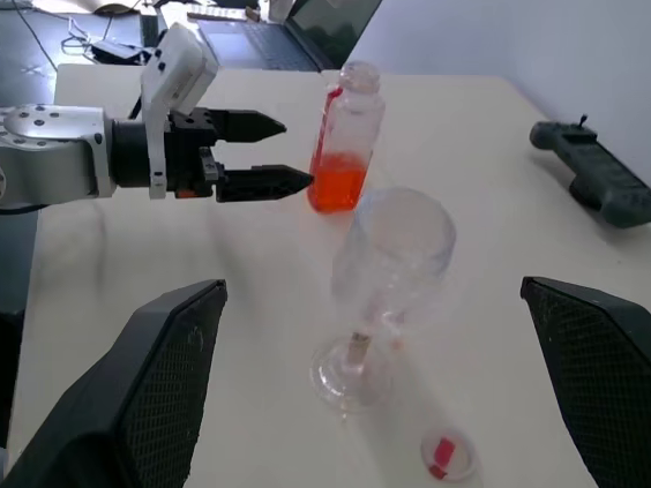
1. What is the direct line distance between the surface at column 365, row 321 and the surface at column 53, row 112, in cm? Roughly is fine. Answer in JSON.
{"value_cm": 26}
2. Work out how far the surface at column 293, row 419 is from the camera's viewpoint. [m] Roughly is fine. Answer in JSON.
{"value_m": 0.33}
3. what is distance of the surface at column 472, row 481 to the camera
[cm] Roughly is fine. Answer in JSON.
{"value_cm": 32}
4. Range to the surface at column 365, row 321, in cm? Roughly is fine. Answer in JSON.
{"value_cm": 29}
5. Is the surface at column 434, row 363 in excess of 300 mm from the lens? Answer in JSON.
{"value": true}
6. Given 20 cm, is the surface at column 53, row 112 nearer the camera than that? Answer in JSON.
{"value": false}
